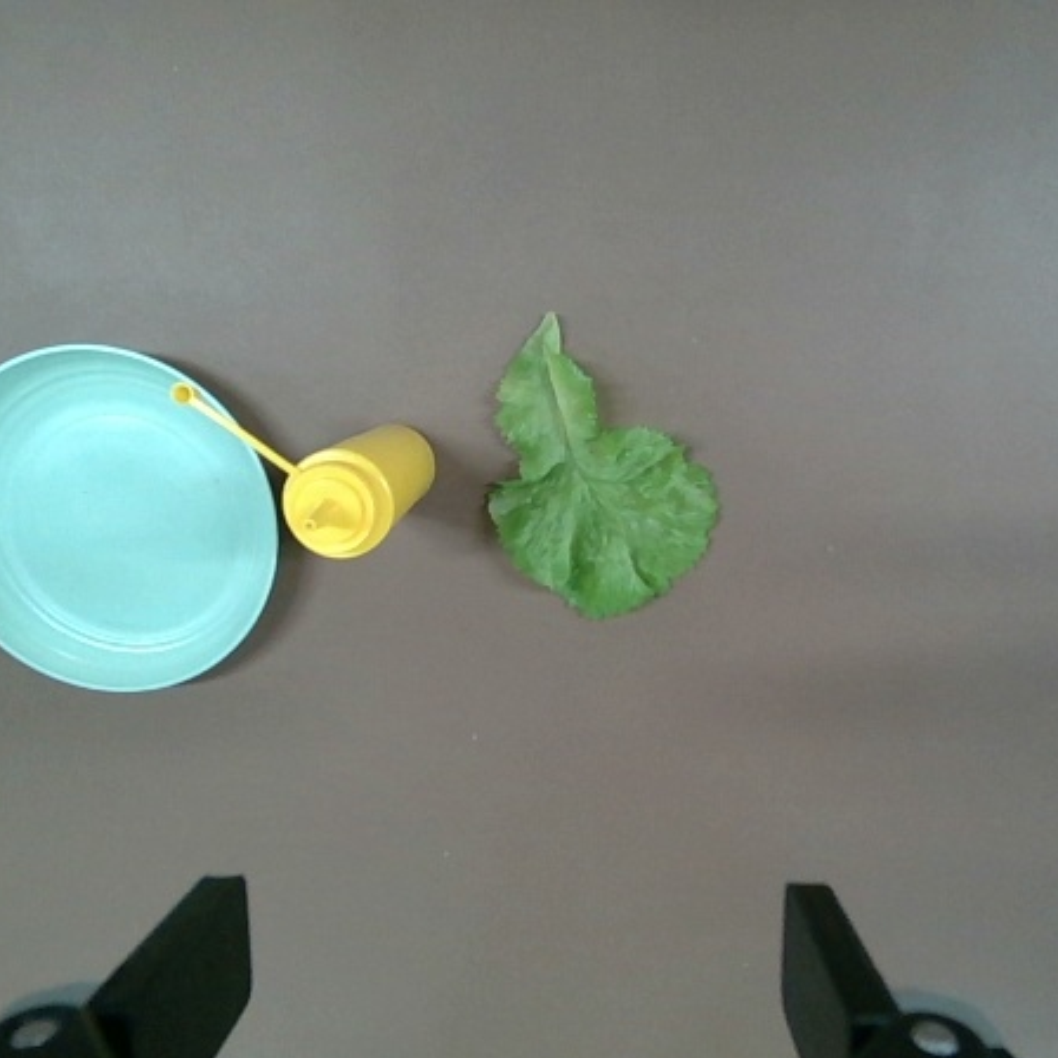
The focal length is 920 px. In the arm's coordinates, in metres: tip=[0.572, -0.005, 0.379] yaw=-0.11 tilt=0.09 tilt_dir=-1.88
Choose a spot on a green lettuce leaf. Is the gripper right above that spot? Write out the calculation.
Green lettuce leaf: at (608, 513)
Where the gripper would land: (569, 548)
Gap right in the image ≈ 0.022 m
Gap up in the image ≈ 0.019 m
Image right, in the arm's axes = (cos(yaw), sin(yaw)) = (cos(-0.11), sin(-0.11)) = (0.994, -0.110)
Image up, in the arm's axes = (-sin(yaw), cos(yaw)) = (0.110, 0.994)
Move = gap right × image right + gap up × image up = 0.022 × (0.994, -0.110) + 0.019 × (0.110, 0.994) = (0.024, 0.016) m
New position = tip + move = (0.572, -0.005) + (0.024, 0.016) = (0.596, 0.011) m
Length of the move = √(0.024² + 0.016²) = 0.029 m
Lined up (within 0.02 m)? 0.029 ≥ 0.02, so no
